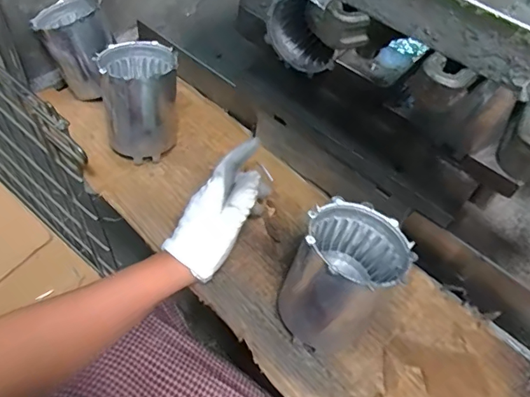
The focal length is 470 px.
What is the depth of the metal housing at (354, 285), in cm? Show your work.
Edges: (375, 209), (306, 347)
Real size ≈ 15.0 cm
Apparent size = √((375 - 306)² + (347 - 209)²) = 154 px
Depth = focal length · real size / apparent size = 470 · 15.0 / 154 = 45.8 cm
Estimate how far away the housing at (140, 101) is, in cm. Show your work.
Edges: (137, 40), (137, 163)
Real size ≈ 15.5 cm
Apparent size = 163 - 40 = 123 px
Depth = focal length · real size / apparent size = 470 · 15.5 / 123 = 59.2 cm
